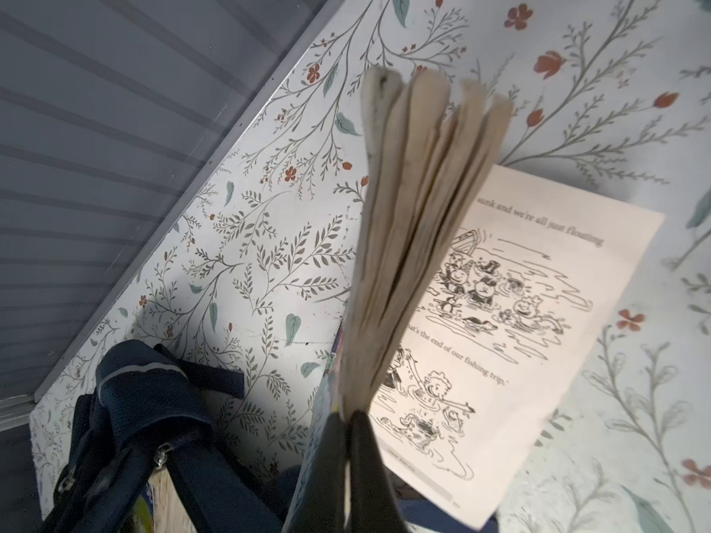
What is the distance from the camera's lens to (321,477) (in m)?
0.066

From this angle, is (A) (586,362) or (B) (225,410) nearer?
(A) (586,362)

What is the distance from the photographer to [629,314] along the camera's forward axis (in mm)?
173

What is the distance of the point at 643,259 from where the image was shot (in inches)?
6.69

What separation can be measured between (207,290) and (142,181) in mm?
158

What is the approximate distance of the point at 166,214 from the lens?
0.438 m

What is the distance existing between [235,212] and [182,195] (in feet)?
0.435

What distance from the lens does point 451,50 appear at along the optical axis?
0.223 meters

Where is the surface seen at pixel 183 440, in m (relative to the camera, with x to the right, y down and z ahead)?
(-0.145, 0.137, 0.253)

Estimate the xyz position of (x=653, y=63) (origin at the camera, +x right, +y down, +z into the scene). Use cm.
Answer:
(16.9, -10.8, 17.0)

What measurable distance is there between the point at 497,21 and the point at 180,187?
403 mm

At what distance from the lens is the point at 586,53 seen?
184 millimetres

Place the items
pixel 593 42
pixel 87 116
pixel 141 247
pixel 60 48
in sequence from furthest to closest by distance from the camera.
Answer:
pixel 141 247 → pixel 87 116 → pixel 60 48 → pixel 593 42

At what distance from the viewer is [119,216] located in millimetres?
398

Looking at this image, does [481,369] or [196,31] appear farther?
[196,31]

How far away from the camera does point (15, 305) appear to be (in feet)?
1.422

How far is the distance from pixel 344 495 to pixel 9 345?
72.5cm
